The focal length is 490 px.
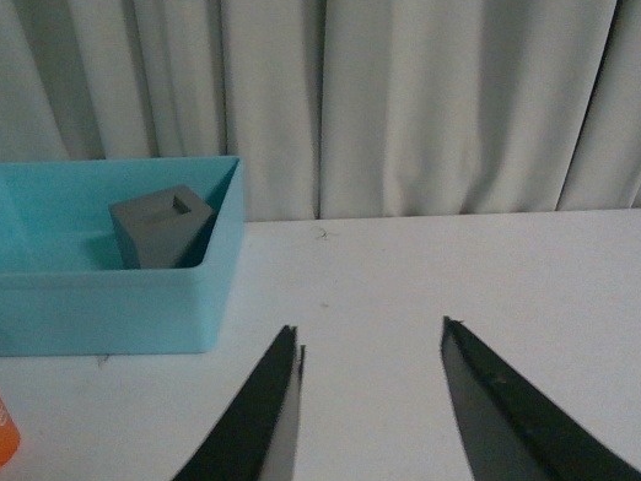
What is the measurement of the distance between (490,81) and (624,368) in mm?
333

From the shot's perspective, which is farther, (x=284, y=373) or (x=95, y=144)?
(x=95, y=144)

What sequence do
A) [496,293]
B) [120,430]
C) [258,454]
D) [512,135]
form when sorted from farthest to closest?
[512,135], [496,293], [120,430], [258,454]

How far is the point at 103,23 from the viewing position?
0.501m

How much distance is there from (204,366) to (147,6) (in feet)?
1.205

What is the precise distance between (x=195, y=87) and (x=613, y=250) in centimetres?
53.0

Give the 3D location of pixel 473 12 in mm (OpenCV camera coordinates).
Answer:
(164, -245, 517)

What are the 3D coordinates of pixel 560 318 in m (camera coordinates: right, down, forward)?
(0.242, 0.078, 0.498)

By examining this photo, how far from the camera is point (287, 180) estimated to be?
0.631 meters

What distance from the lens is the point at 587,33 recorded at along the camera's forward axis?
1.697 ft

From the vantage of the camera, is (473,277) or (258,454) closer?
(258,454)

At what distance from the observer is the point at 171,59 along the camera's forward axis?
1.707 ft

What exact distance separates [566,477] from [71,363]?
47.8 cm

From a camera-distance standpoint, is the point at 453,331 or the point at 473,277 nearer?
the point at 453,331

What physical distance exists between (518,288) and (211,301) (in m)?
0.330

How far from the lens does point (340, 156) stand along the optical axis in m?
0.607

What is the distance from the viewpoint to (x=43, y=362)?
45.4 centimetres

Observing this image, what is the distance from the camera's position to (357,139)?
59.0 centimetres

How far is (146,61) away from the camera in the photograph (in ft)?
1.726

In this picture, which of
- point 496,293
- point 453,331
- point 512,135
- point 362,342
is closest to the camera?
point 453,331

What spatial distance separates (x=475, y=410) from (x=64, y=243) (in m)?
0.644

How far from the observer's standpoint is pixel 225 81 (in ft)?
1.803

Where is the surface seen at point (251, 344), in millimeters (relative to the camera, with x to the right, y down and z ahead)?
(-67, 100, 473)
